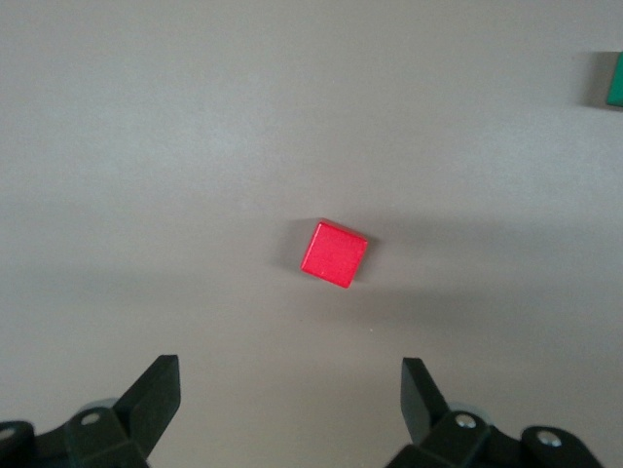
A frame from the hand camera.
Find the red cube and give the pixel. column 335, row 254
